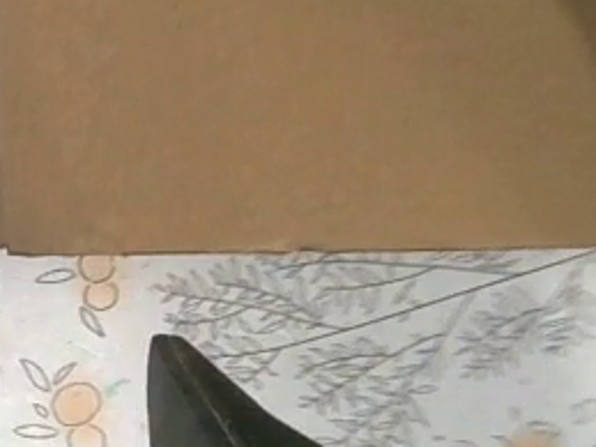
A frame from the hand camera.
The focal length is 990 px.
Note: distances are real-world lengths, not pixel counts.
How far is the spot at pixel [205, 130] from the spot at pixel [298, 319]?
10.6 cm
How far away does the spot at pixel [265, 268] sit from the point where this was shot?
28.1 cm
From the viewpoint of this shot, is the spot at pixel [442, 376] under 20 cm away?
No
